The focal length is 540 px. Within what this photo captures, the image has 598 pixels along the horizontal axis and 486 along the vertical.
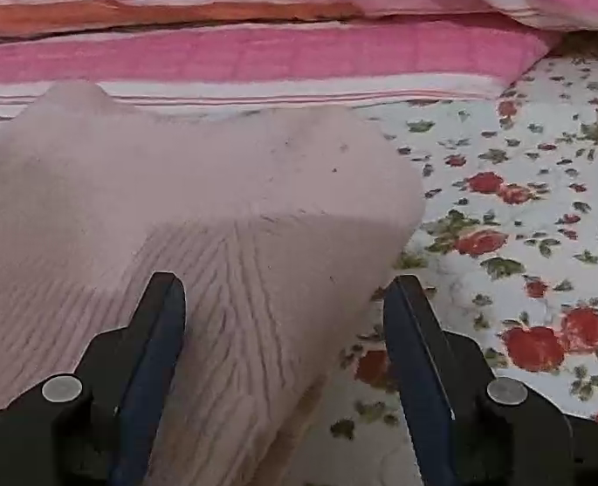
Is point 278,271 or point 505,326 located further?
point 505,326

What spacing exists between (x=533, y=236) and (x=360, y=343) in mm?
93

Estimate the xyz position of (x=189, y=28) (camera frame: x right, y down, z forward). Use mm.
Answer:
(-87, -167, 393)

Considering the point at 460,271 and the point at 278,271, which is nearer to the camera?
the point at 278,271

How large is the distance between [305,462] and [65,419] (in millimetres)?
95

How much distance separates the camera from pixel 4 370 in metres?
0.132

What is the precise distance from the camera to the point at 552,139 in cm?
27.5

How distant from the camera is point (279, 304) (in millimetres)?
140

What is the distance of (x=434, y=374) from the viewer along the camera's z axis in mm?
89

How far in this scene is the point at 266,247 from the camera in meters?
0.157

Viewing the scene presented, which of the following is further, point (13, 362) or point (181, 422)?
point (13, 362)

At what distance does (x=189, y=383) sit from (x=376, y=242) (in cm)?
7.5

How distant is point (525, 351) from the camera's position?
174 millimetres

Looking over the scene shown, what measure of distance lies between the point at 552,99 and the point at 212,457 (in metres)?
0.303

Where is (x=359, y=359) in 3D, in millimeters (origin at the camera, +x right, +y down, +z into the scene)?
(21, 40, 183)

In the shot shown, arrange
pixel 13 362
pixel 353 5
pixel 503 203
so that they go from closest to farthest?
pixel 13 362, pixel 503 203, pixel 353 5

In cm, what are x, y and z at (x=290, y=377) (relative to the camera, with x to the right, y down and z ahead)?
(-0.2, 3.2, 12.6)

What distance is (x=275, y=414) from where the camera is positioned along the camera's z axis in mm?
118

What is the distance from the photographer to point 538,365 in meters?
0.168

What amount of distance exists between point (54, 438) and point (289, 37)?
34.4 cm

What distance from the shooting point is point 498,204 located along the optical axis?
0.240 m

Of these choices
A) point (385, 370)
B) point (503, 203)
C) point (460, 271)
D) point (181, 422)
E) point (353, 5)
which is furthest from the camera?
point (353, 5)

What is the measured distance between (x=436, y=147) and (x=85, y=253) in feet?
0.636
